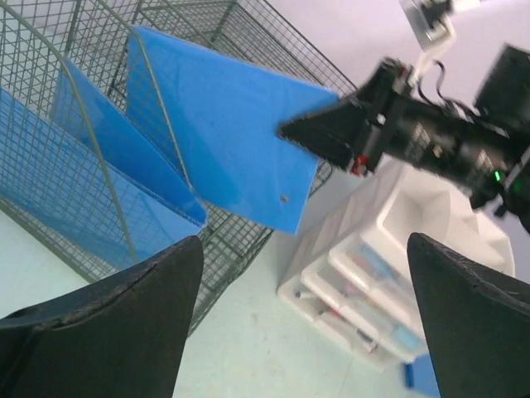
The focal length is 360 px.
how much do we shift the wrist sideways to center the fingers on the blue folder located at (228, 99)
[millimeters] left by 75
How far does the hand have to reach forward to get level with the blue folder located at (228, 99) in millimeters? 219
